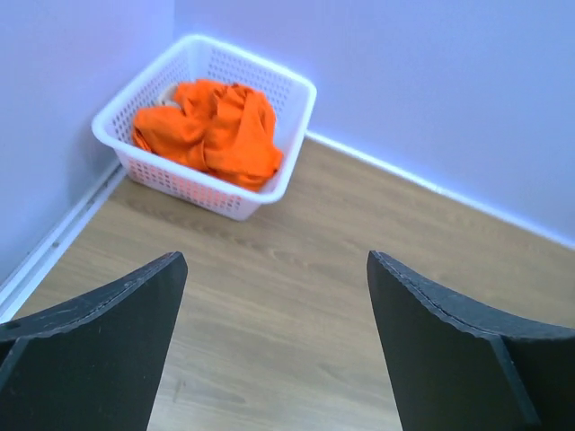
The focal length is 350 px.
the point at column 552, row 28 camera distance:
0.53 metres
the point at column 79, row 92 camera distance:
0.44 metres
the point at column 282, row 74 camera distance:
0.66 metres
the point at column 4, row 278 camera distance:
0.40 metres
